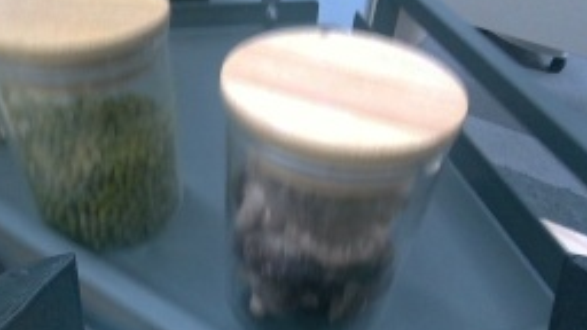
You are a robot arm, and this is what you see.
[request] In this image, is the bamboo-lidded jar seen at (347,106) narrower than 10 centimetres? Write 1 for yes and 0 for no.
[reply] 1
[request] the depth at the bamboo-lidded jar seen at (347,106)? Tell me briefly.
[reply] The camera is separated from the bamboo-lidded jar seen at (347,106) by 124 millimetres.
